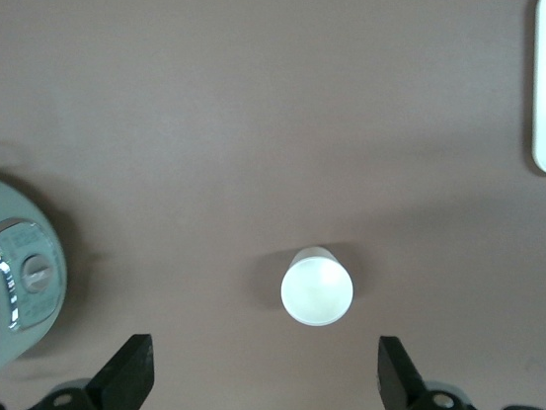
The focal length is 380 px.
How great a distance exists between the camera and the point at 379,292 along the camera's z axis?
49.1cm

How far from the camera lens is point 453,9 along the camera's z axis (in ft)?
1.41

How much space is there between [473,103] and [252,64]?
0.872 feet

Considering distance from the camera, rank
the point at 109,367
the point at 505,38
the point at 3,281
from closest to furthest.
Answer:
the point at 109,367
the point at 3,281
the point at 505,38

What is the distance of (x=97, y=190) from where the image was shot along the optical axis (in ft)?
1.62

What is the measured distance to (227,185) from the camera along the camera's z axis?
0.48 metres

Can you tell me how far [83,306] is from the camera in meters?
0.52

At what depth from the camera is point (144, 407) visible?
543mm

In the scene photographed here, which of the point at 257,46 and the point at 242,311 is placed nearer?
the point at 257,46

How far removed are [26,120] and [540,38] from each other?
61.8 centimetres

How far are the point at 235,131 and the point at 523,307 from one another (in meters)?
0.43

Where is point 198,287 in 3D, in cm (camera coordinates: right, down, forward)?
(-9.7, 10.9, 50.6)

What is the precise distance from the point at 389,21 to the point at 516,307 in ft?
1.29

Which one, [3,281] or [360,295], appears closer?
[3,281]

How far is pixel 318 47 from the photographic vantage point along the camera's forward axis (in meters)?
0.45

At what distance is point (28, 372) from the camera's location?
54.4 cm

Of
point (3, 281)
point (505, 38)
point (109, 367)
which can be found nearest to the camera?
point (109, 367)

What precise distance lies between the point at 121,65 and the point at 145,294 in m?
0.29

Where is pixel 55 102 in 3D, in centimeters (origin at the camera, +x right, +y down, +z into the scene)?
(-26.4, -12.5, 47.7)

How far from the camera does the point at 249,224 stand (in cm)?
48.7

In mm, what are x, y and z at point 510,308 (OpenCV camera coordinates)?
(312, 136, 482)

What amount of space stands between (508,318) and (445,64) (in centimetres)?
33.5

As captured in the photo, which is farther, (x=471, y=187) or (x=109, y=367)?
(x=471, y=187)
